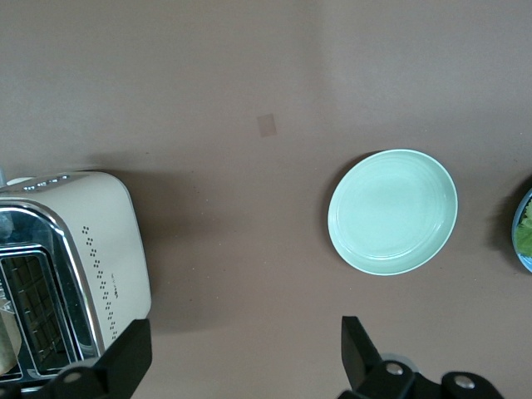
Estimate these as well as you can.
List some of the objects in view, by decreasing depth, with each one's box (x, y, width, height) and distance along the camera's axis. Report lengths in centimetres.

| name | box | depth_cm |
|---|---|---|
| mint green plate | [328, 150, 130, 125] | 49.9 |
| white toaster | [0, 172, 150, 213] | 31.5 |

